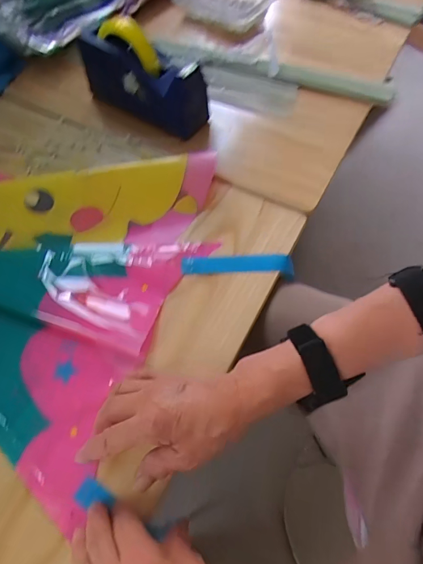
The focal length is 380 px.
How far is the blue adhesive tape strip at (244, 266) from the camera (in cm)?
49.5
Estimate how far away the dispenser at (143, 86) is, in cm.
57.9
